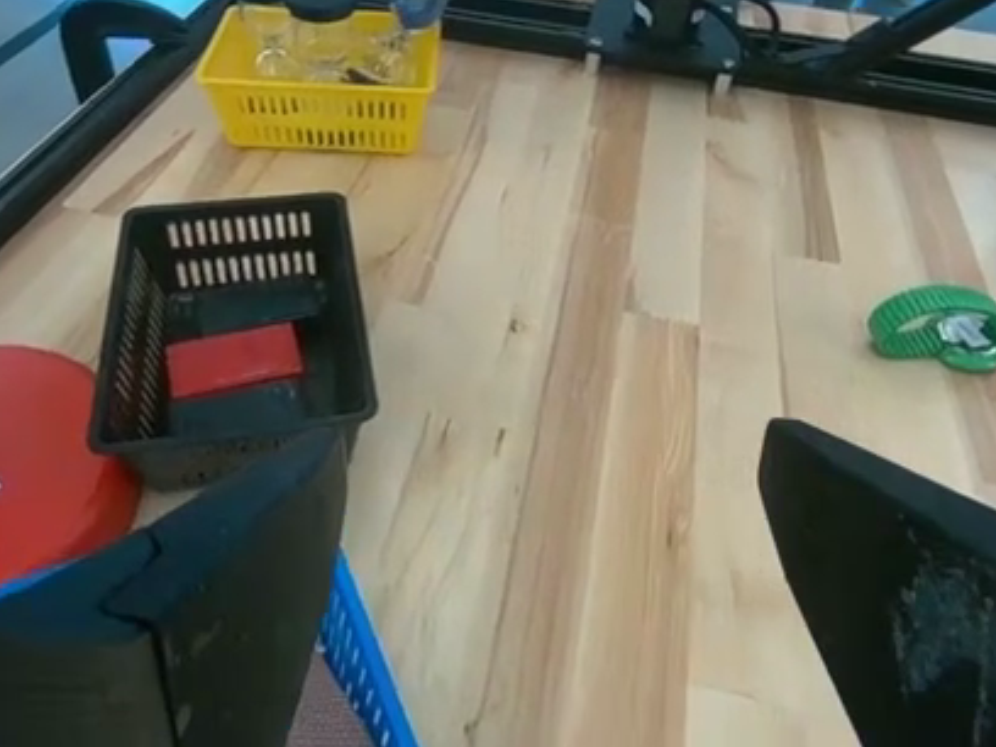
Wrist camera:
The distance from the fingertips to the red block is 0.305 meters.
